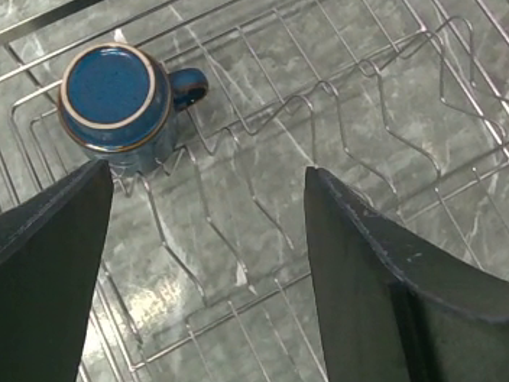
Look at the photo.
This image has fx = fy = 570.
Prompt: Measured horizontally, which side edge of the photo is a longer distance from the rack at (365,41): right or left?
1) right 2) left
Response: 2) left

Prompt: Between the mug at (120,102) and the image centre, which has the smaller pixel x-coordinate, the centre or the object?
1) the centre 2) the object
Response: 2) the object

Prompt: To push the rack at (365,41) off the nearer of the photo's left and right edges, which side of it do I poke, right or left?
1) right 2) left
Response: 2) left

